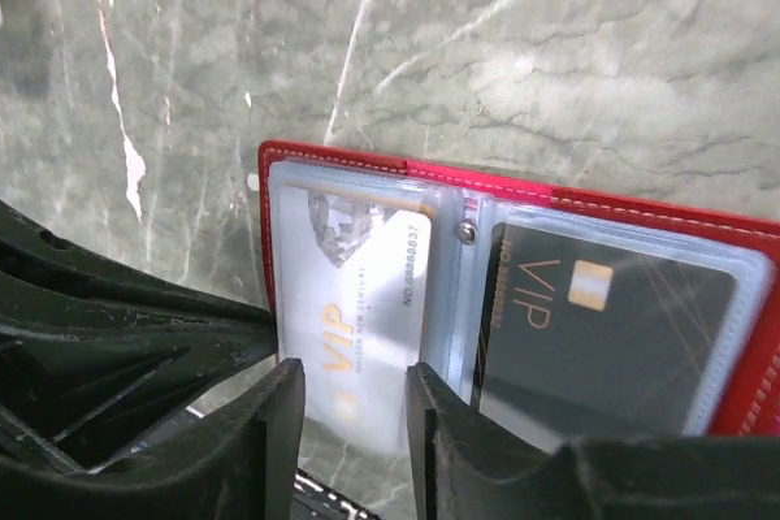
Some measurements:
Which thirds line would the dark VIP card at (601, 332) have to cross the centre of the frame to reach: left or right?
left

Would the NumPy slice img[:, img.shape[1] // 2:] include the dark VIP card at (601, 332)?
yes

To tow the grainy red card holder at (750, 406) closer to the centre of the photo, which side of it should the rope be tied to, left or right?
left

